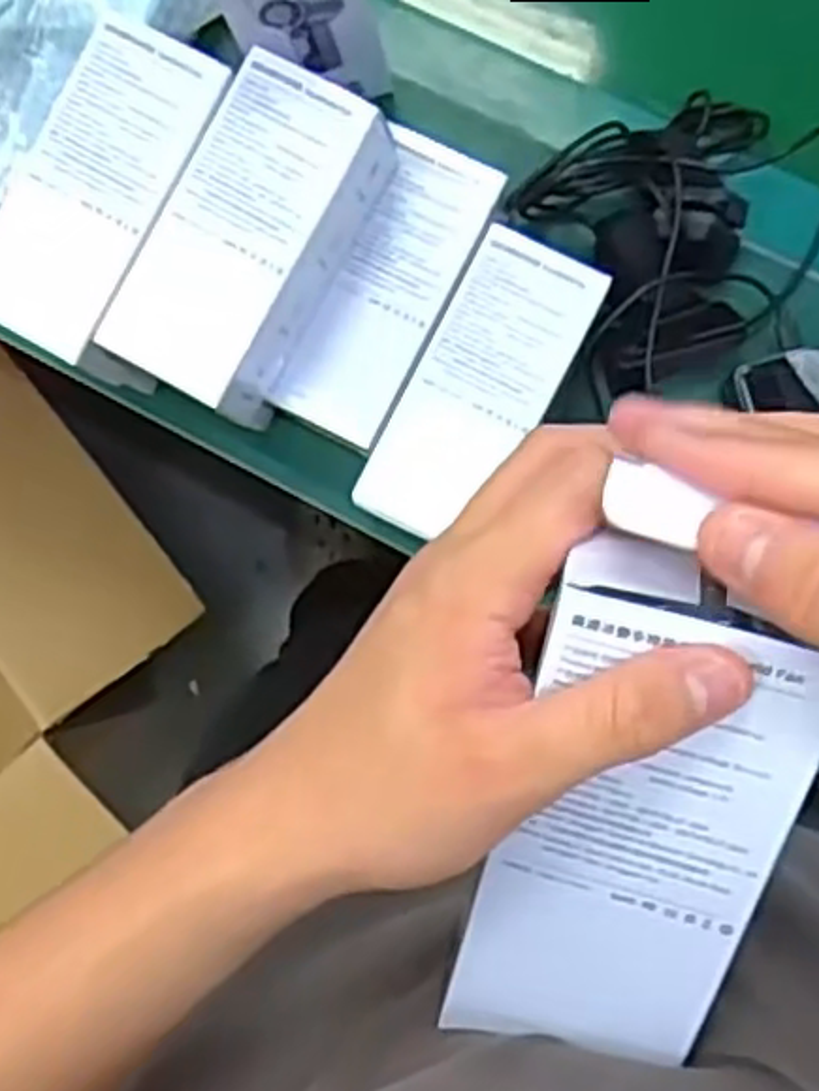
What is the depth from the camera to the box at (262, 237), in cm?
58.7
